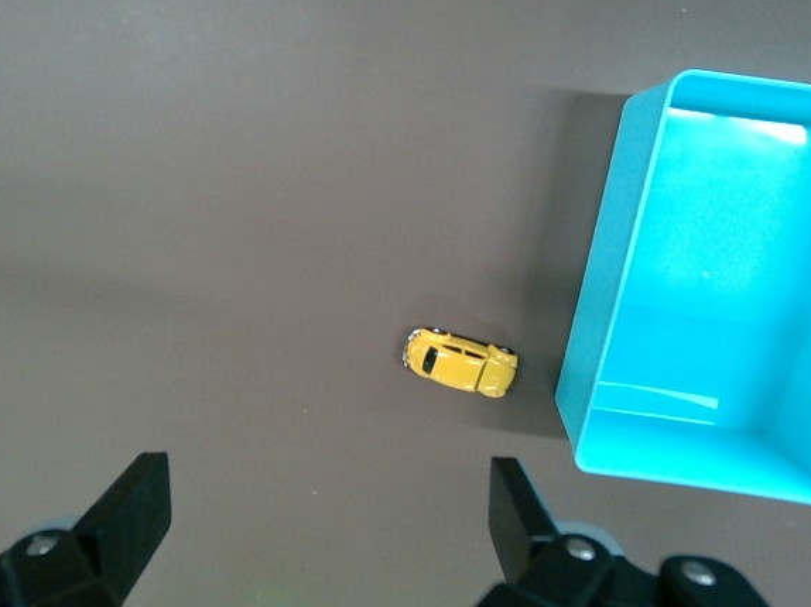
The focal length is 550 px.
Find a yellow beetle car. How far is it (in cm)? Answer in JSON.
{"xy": [462, 363], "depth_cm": 51.0}
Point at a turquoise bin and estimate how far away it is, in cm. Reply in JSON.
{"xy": [688, 381], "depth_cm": 53.4}
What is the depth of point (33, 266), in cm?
54.2
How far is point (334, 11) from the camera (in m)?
0.472
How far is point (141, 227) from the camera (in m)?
0.527
